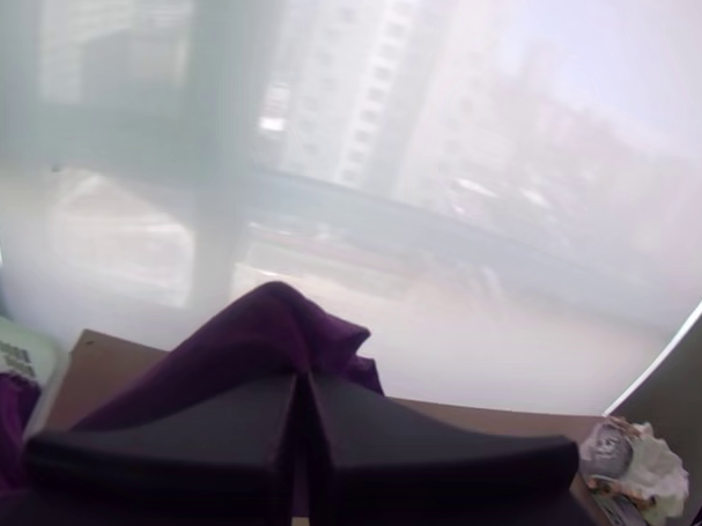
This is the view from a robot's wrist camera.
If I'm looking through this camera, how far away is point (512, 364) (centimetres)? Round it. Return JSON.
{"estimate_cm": 93}
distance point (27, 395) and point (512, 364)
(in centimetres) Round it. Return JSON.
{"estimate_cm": 107}
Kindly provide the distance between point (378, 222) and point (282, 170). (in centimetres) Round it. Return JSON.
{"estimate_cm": 19}
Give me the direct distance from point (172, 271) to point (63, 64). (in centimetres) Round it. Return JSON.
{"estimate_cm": 46}
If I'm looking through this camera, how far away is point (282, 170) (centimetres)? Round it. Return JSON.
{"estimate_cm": 64}
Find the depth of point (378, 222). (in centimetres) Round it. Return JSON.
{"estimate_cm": 70}
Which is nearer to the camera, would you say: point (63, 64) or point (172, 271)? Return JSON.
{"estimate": "point (63, 64)"}
